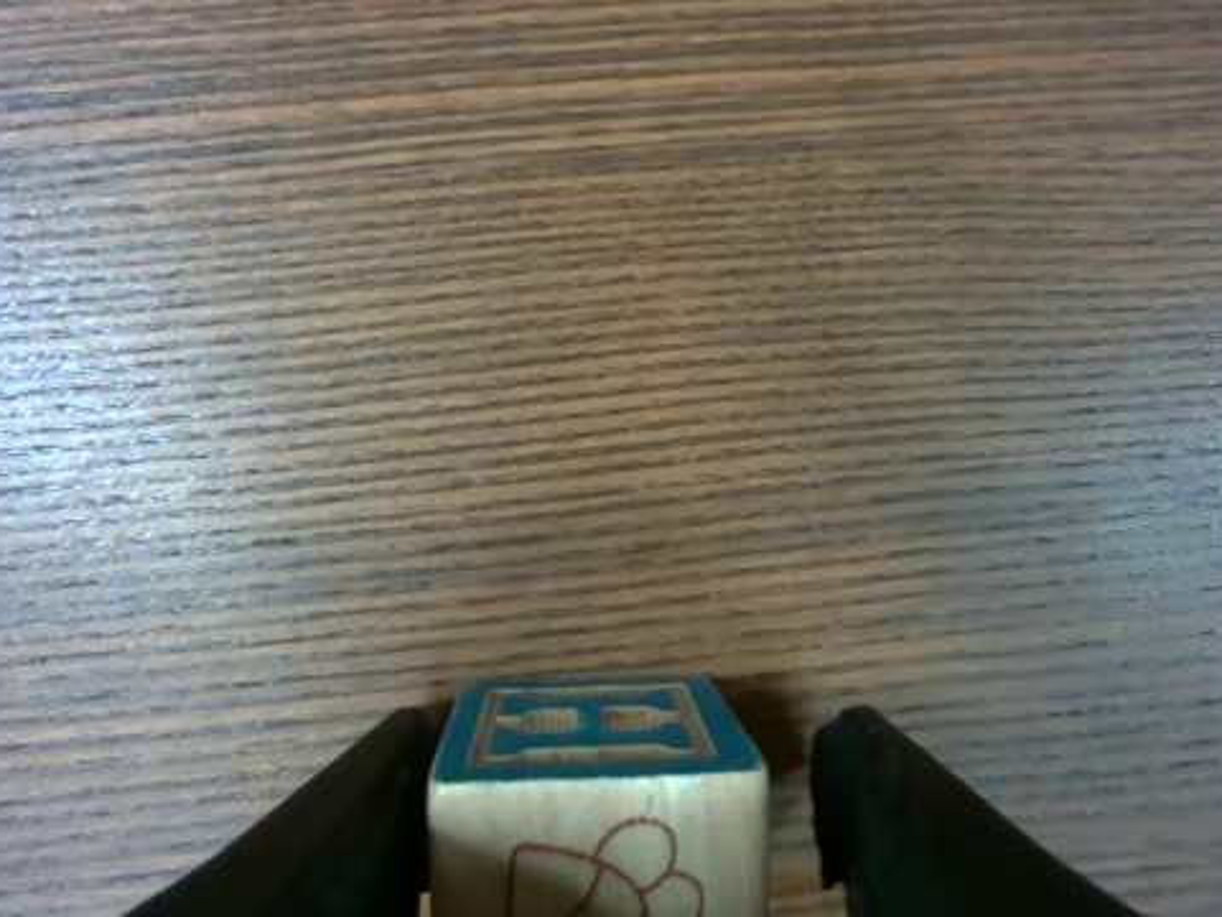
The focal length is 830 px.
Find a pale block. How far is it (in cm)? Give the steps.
Location: (596, 778)
Edge pixels: (428, 797), (767, 797)
Size in pixels = 767 - 428 = 339 px
Actual size ~ 2.9 cm
Depth = focal length * actual size / size in pixels = 830 * 2.9 / 339 = 7.1 cm
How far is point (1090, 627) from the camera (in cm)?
10.7
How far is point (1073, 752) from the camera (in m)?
0.107
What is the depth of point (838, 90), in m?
0.104
